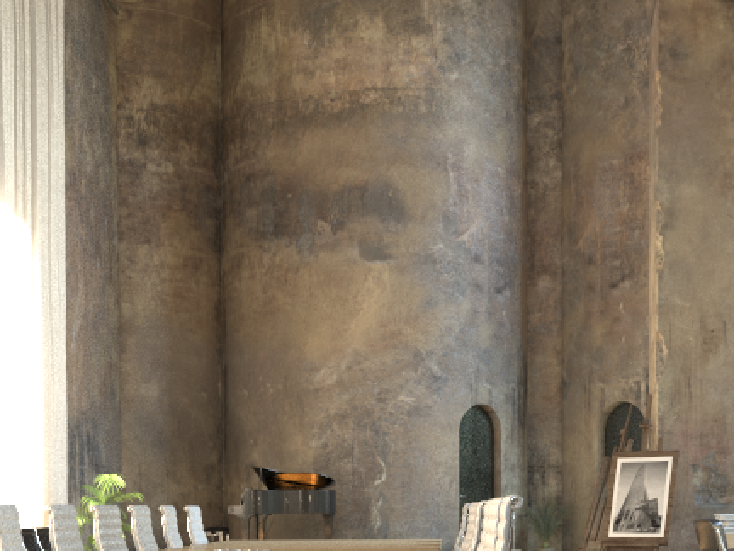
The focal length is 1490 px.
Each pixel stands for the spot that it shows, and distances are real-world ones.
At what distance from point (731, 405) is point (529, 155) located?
32.1 ft

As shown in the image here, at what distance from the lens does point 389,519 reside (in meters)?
22.9

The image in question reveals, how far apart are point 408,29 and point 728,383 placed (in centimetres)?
955

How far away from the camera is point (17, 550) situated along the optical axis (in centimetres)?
587

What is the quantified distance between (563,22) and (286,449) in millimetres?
8326

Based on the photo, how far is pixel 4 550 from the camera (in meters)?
5.61

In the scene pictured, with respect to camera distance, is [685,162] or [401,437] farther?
[401,437]

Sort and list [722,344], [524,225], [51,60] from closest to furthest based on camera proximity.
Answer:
[722,344]
[51,60]
[524,225]

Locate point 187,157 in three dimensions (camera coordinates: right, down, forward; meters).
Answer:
(-2.93, -1.90, 24.93)

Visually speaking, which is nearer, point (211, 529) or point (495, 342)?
point (211, 529)

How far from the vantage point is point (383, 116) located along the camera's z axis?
2380 centimetres

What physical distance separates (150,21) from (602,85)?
23.6 ft

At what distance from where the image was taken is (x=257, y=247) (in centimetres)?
2429

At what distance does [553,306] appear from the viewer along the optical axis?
82.6ft

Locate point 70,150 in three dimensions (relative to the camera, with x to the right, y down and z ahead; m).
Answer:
(-4.11, -1.72, 21.08)

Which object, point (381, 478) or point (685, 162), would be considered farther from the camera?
point (381, 478)

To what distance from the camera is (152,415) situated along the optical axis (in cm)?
2380

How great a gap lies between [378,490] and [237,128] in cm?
643

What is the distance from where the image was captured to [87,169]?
22.0 m

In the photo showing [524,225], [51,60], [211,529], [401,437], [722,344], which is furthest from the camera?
[524,225]

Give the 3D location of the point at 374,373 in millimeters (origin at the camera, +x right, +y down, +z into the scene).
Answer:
(123, 1492, 23202)

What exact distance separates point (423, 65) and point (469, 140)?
1.33 metres

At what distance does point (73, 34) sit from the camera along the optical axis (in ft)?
70.9
